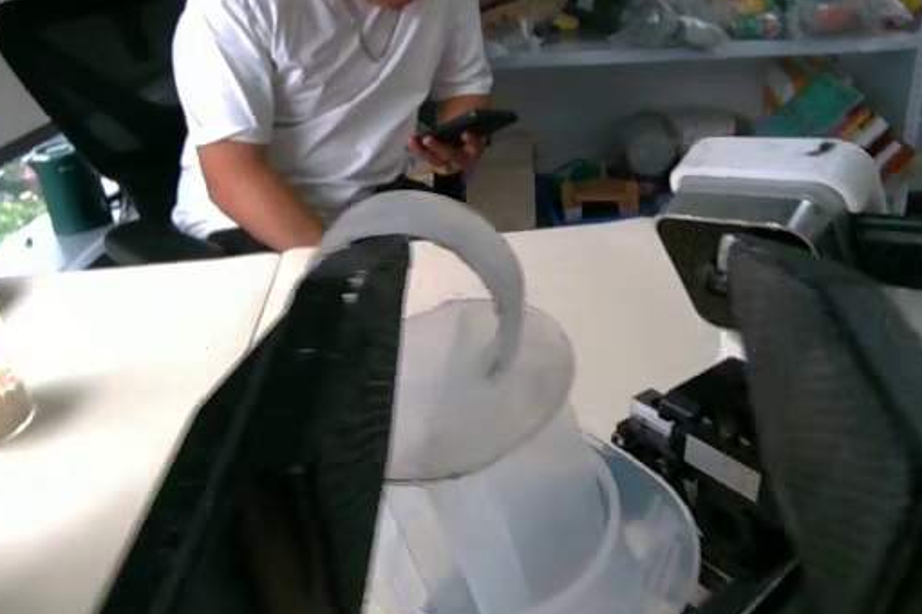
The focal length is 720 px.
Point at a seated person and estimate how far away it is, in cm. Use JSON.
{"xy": [342, 74], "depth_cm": 102.0}
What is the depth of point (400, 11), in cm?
104.1
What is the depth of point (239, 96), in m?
0.935
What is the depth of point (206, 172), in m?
0.962
